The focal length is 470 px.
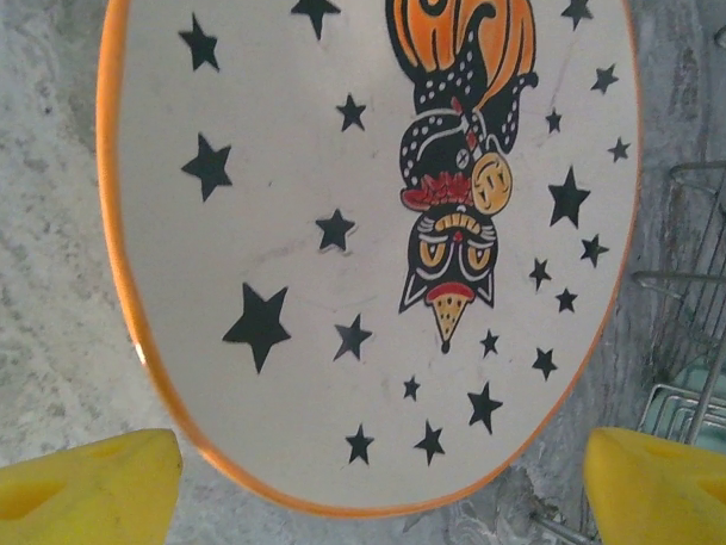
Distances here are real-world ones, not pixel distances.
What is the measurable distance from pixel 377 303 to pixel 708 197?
1.128ft

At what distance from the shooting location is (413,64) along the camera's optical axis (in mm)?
144

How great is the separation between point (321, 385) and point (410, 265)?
49 mm

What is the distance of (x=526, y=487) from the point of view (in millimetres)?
244

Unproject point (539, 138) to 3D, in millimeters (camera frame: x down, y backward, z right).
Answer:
(-54, -188, 72)

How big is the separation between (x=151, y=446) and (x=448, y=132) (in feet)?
0.418

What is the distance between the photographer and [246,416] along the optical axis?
114mm

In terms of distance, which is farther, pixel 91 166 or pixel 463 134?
pixel 463 134

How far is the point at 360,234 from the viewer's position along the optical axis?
14.0 centimetres

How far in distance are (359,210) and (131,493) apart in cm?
9.1

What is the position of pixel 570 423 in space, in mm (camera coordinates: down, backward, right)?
(88, -265, 120)

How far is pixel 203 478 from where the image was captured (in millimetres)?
132

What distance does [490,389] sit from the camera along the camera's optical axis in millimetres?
185

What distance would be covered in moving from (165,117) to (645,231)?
0.293 metres

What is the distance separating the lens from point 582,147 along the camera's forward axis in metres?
0.201

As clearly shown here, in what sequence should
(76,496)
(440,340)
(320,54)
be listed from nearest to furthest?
1. (76,496)
2. (320,54)
3. (440,340)

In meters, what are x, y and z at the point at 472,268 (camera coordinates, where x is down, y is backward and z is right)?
(-0.001, -0.176, 0.042)

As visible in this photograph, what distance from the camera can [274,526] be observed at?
0.489 ft

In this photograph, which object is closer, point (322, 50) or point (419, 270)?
point (322, 50)

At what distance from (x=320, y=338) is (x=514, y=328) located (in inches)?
3.75

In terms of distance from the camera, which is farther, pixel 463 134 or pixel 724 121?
pixel 724 121

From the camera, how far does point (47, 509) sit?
6.2cm

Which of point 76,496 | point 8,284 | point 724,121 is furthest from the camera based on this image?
point 724,121
